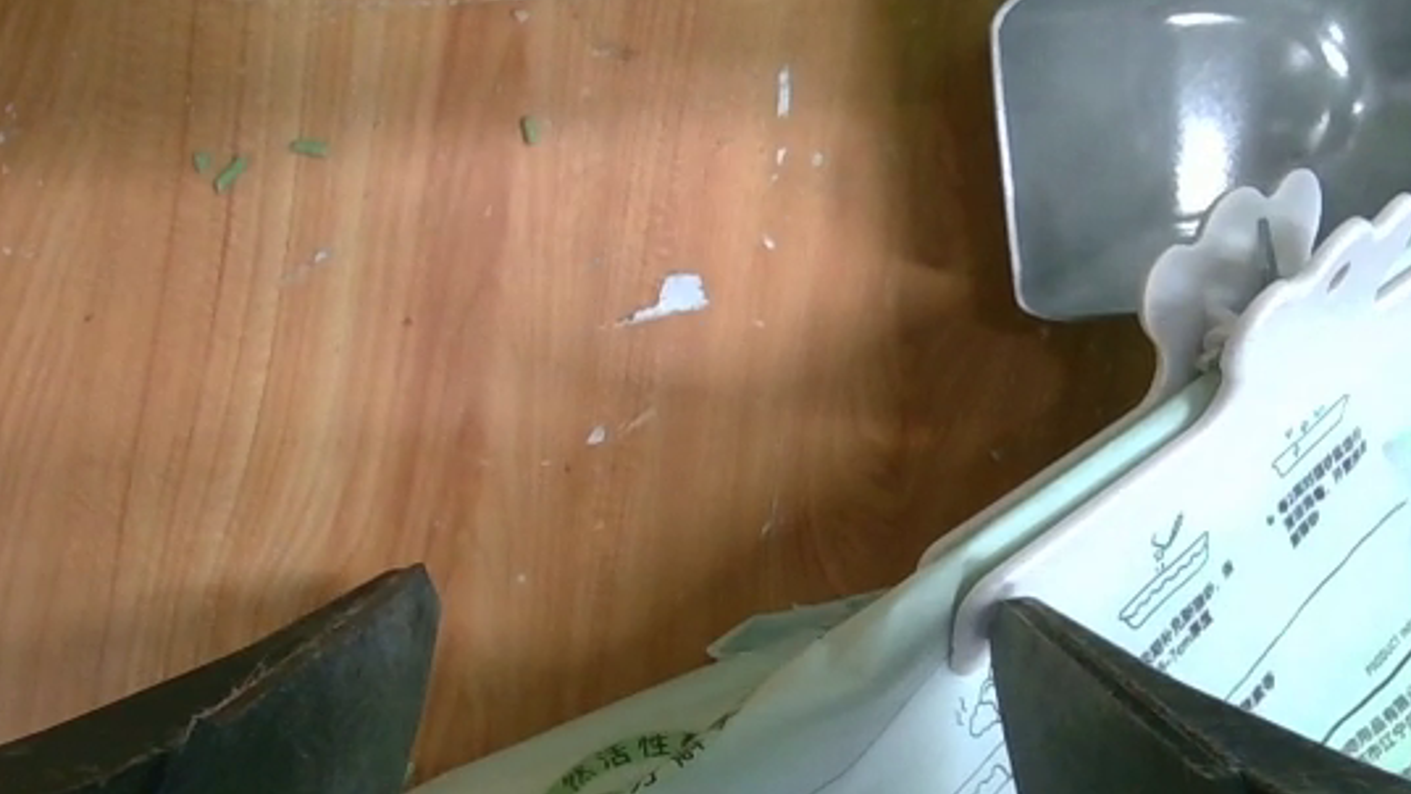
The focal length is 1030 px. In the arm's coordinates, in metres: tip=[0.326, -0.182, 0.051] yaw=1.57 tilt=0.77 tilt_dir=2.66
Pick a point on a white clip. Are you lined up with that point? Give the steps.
White clip: pixel (1225, 403)
Spot straight below the gripper: (618, 533)
Offset right in the image: about 0.082 m
Offset up in the image: about 0.029 m
Image right, in the arm's axes = (cos(yaw), sin(yaw)) = (cos(1.57), sin(1.57)) = (0.001, 1.000)
Image up, in the arm's axes = (-sin(yaw), cos(yaw)) = (-1.000, 0.001)
Move = offset right * image right + offset up * image up = 0.082 * (0.001, 1.000) + 0.029 * (-1.000, 0.001) = (-0.029, 0.082) m
New position = tip + move = (0.326, -0.182) + (-0.029, 0.082) = (0.297, -0.100) m
Length of the move = sqrt((-0.029)^2 + 0.082^2) = 0.087 m
Lined up (within 0.02 m)? 0.087 >= 0.02, so no
